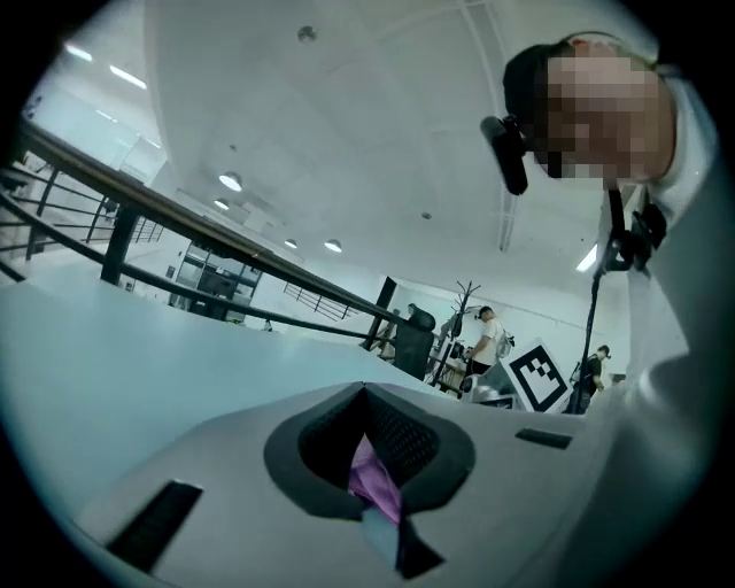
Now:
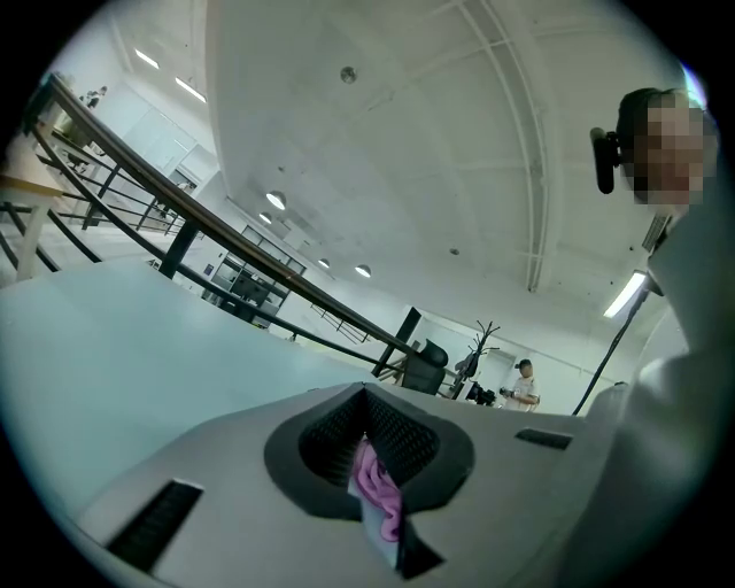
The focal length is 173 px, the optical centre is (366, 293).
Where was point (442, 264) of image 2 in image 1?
[413, 230]
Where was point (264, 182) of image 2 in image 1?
[216, 164]
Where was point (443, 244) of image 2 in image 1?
[414, 209]
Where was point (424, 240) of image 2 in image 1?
[393, 207]
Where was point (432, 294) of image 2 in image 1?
[405, 261]
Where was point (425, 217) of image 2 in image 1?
[393, 183]
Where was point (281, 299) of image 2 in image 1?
[252, 288]
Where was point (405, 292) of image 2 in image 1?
[378, 262]
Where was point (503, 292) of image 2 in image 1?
[476, 253]
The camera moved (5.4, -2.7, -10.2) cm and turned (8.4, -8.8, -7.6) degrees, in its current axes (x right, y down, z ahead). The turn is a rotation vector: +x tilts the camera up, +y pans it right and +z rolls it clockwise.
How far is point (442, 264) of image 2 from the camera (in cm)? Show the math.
In image 1: (413, 230)
Lens distortion: small
Corrected for the turn = (413, 230) rotated by (-8.4, 8.8, 7.6) degrees = (447, 263)
Disparity in x = 447 - 442 = 5 px, too small to triangulate
Depth by eye ~ 463.2 cm
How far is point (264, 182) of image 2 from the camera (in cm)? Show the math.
In image 1: (216, 164)
Lens distortion: too large to triangulate
Depth by eye ~ 415.5 cm
